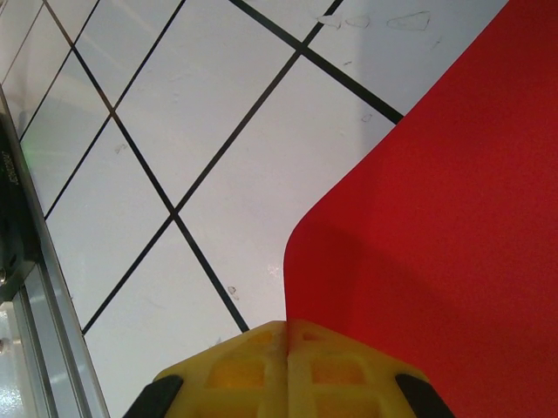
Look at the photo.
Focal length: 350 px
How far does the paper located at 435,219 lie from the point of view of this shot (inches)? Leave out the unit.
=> 4.1
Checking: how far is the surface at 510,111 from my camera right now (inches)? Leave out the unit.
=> 3.9
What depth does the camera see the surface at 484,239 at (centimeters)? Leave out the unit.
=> 9.6
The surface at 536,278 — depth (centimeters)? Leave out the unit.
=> 8.8
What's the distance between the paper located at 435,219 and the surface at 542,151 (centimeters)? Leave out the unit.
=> 3.2
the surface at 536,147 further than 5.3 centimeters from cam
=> Yep.
